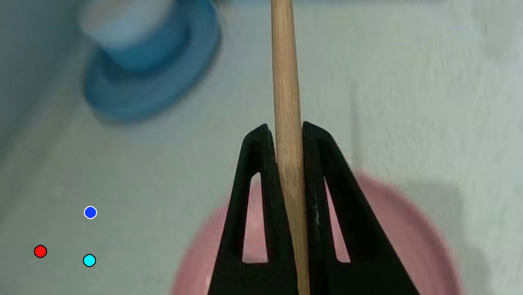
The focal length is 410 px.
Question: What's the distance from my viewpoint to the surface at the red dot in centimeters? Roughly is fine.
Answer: ~39 centimeters

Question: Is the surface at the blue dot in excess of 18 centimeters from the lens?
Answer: yes

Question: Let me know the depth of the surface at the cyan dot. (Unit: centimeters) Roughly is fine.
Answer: ~36 centimeters

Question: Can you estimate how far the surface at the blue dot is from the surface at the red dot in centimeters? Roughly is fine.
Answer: ~6 centimeters

